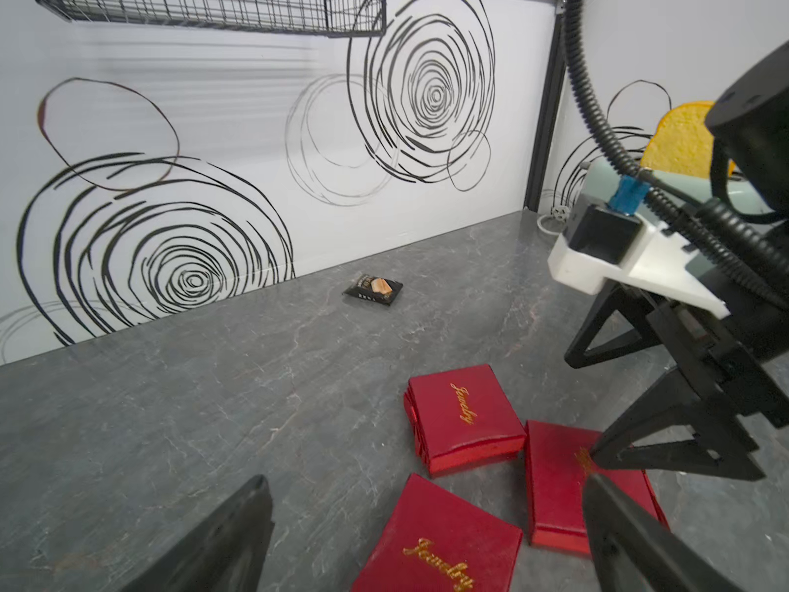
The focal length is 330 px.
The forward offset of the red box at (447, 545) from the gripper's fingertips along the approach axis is 0.061 metres.
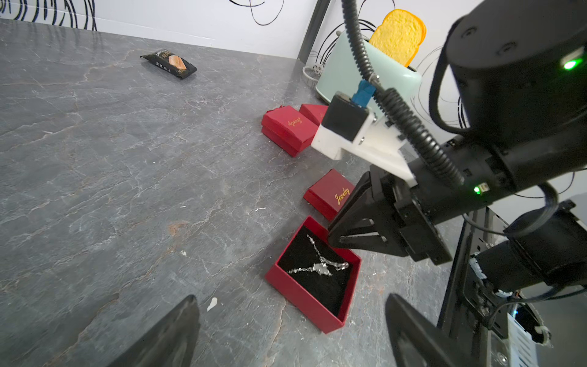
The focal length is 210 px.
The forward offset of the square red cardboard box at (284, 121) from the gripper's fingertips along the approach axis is 0.313 metres.
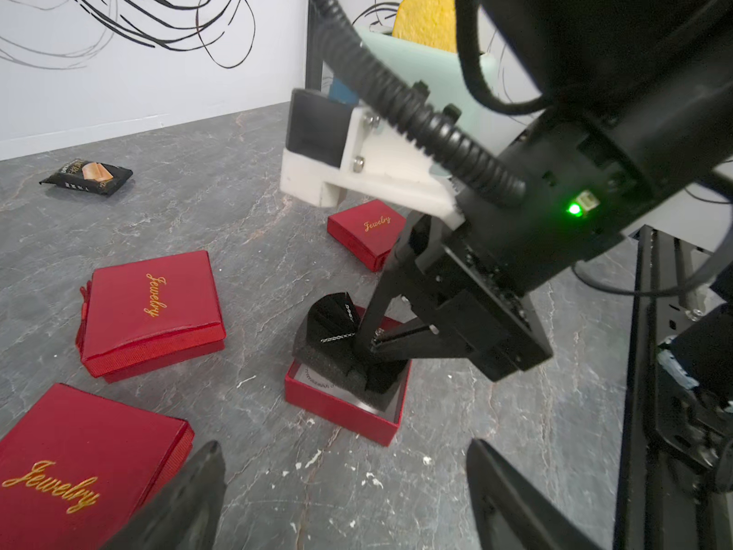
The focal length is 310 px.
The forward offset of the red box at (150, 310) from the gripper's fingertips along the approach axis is 0.128 metres.
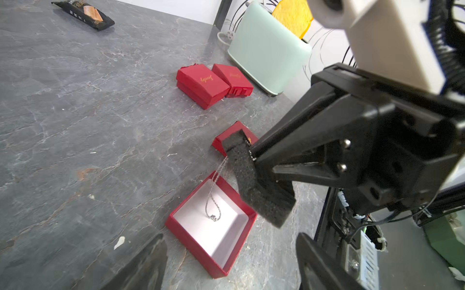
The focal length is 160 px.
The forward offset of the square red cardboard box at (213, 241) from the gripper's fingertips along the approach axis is 0.069 metres.
